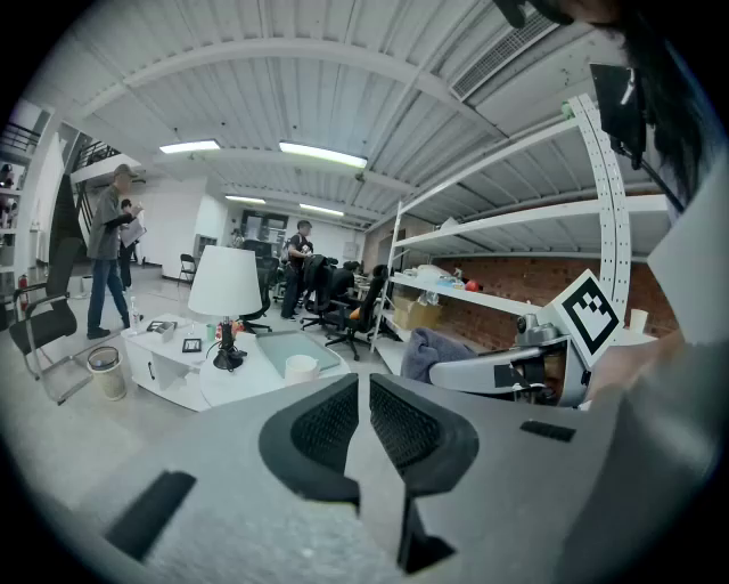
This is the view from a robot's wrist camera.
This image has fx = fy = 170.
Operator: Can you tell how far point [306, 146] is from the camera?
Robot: I'd estimate 1782 millimeters.
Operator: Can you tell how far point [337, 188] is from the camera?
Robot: I'd estimate 3770 millimeters.
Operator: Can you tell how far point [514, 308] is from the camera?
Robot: I'd estimate 608 millimeters.
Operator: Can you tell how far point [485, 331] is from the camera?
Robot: I'd estimate 1345 millimeters.
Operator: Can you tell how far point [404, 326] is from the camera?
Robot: I'd estimate 1412 millimeters.
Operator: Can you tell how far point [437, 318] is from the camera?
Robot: I'd estimate 1490 millimeters.
